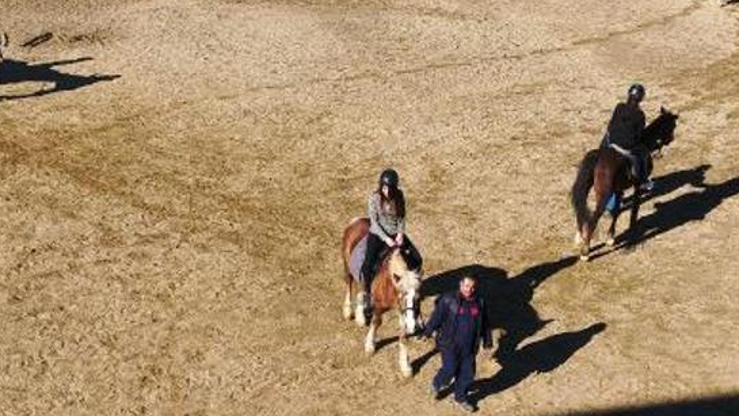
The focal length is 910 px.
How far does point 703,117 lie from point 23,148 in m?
15.8

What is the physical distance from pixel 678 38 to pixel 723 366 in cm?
1785

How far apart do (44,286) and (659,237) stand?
10.7 m

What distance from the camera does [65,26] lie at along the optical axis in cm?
2732

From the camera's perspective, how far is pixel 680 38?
2841cm

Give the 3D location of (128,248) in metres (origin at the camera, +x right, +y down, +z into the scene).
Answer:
(-4.15, 0.70, 15.71)

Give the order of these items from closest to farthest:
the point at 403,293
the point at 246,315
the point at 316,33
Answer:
the point at 403,293 → the point at 246,315 → the point at 316,33

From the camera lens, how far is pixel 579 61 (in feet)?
85.4

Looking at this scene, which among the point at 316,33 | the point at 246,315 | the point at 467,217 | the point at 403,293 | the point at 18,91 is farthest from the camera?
the point at 316,33

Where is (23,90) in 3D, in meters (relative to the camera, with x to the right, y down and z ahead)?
(-8.59, -2.93, 22.54)

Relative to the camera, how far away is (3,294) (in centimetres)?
1429

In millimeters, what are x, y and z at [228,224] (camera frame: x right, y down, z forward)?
(-2569, 295, 16641)

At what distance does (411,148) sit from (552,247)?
196 inches

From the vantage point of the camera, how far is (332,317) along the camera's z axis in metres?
14.0

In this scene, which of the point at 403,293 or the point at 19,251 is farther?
the point at 19,251

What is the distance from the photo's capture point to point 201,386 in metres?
12.3

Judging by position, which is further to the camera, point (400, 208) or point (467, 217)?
point (467, 217)

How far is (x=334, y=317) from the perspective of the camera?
1400 centimetres

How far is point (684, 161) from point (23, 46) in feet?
58.6

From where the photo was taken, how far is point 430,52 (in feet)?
86.7

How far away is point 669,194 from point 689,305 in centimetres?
456

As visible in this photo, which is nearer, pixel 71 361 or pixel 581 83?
pixel 71 361

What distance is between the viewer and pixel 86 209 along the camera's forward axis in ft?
55.6
